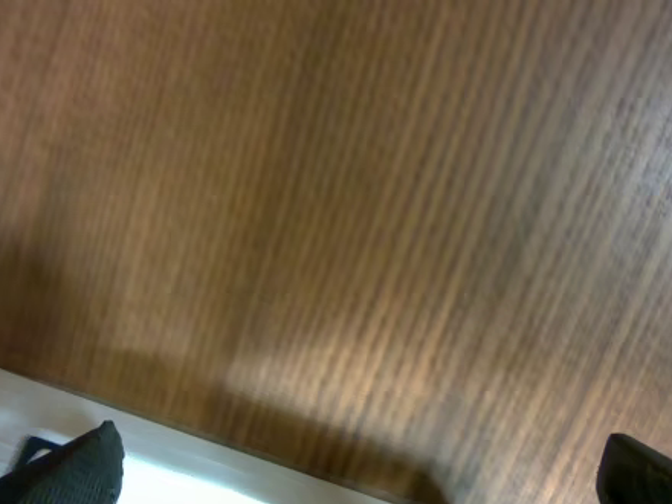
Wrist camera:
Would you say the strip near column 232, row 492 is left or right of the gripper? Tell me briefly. Left, judging by the image.
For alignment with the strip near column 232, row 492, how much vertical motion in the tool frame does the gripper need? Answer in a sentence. Nudge it 0.013 meters down.
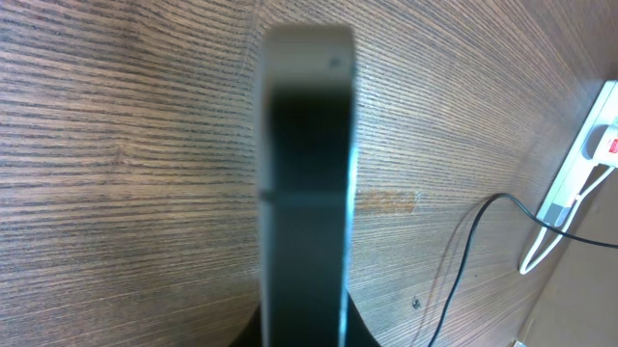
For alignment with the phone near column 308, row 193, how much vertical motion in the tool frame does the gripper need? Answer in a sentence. Nudge it 0.049 meters up.
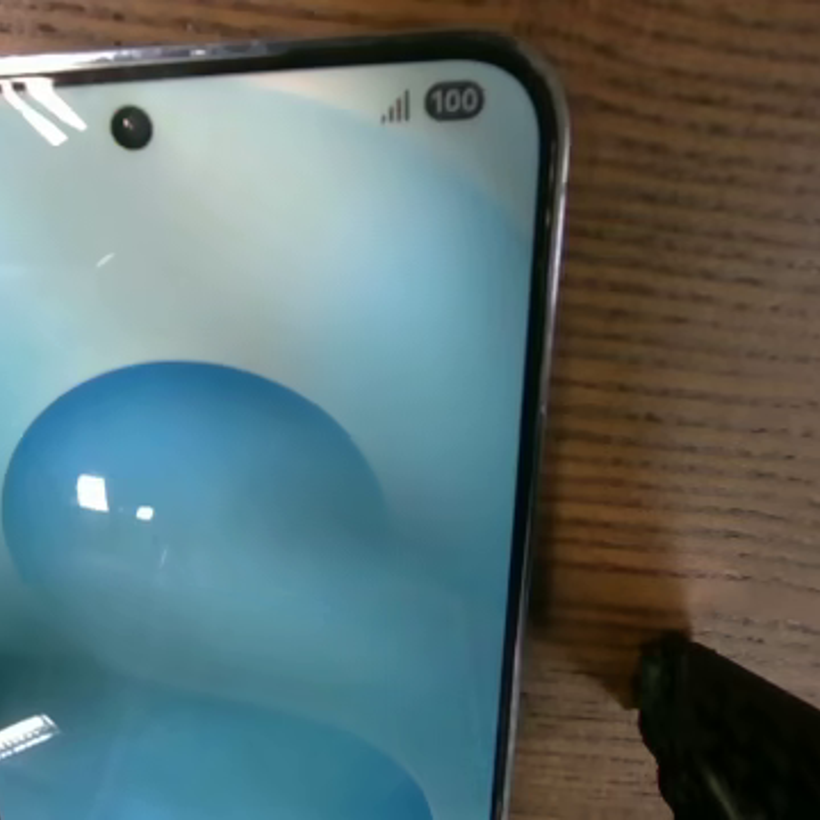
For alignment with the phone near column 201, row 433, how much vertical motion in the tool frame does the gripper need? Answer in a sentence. Nudge it 0.038 meters up.
